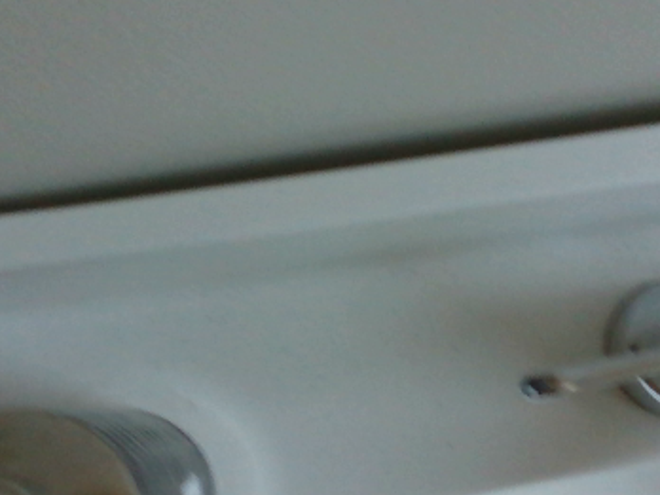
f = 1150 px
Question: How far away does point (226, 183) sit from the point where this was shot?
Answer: The depth is 14.0 inches.

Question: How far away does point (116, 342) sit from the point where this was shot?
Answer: The depth is 16.4 inches.

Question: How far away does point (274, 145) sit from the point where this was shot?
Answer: The depth is 12.8 inches.

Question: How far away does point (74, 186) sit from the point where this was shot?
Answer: The depth is 13.4 inches.

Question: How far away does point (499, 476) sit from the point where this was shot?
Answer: The depth is 16.1 inches.

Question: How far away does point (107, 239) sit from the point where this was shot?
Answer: The depth is 13.8 inches.

